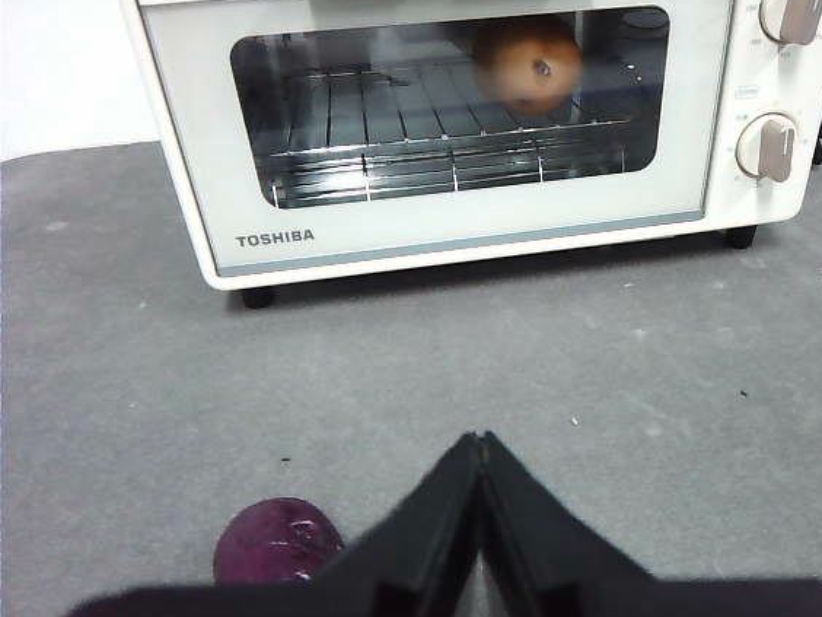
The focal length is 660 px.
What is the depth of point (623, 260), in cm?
44.0
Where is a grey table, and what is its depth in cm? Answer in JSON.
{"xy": [700, 391], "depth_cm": 32.4}
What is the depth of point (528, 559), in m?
0.08
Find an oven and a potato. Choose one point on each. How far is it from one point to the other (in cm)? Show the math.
Oven: at (481, 216), depth ≈ 38.7 cm
Potato: at (528, 63), depth ≈ 34.5 cm
Difference across the image ≈ 7.7 cm
Depth difference = 38.7 - 34.5 = 4.2 cm
Total distance = √(difference across the image² + depth difference²) = √(7.7² + 4.2²) = 8.8 cm
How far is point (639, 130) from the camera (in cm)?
37.5
